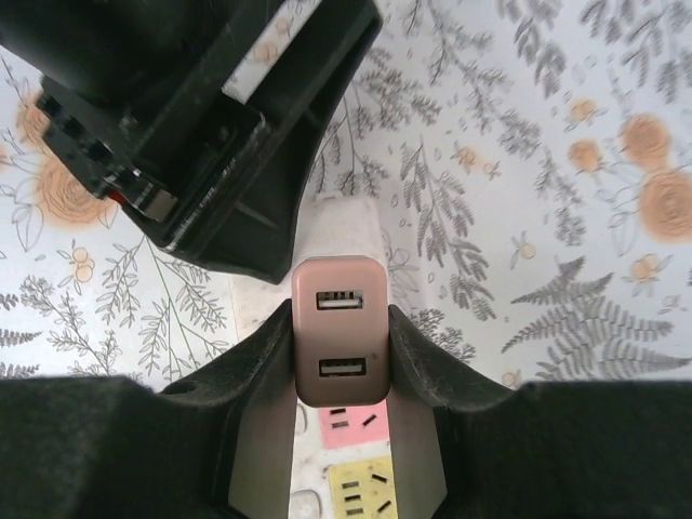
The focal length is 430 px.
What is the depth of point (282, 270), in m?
0.199
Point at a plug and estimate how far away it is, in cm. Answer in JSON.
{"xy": [340, 292], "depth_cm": 11.3}
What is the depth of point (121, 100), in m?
0.120
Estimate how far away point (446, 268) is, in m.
0.241
